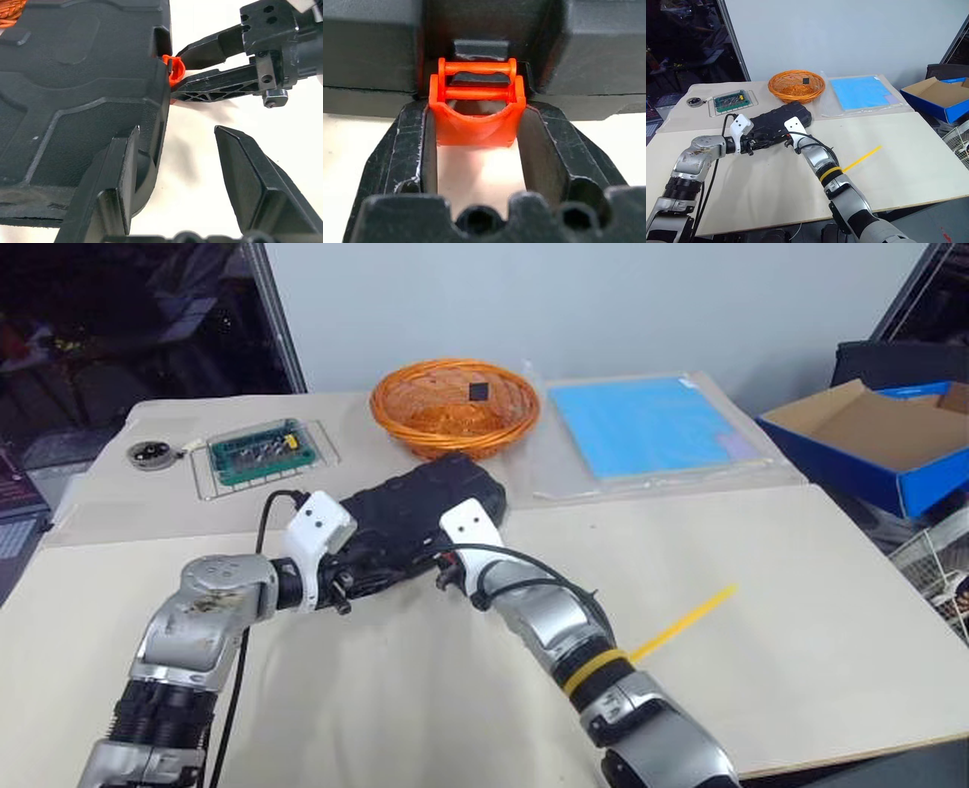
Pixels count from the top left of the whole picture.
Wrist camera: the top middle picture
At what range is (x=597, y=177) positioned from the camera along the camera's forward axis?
0.07m

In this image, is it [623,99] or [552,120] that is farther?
[623,99]

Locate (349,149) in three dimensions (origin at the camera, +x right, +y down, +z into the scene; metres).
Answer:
(-0.051, 0.011, 0.116)

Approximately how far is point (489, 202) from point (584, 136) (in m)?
0.05

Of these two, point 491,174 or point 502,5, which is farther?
point 491,174

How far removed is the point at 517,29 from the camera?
8.5 cm

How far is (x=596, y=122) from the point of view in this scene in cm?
14.1

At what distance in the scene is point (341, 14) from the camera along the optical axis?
0.06m

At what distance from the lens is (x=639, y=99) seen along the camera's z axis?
0.370 ft

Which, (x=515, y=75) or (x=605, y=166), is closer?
(x=605, y=166)

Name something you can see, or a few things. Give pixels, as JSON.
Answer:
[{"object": "small orange latch", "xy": [477, 110]}]

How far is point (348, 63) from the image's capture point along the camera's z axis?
7.8cm

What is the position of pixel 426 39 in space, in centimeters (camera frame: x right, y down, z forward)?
(-1.6, -2.3, 8.6)

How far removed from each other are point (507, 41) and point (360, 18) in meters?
0.04

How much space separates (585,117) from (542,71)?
0.04 m

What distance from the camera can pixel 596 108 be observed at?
0.372 ft

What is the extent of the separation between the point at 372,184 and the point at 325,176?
62mm

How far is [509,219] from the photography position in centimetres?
5.4
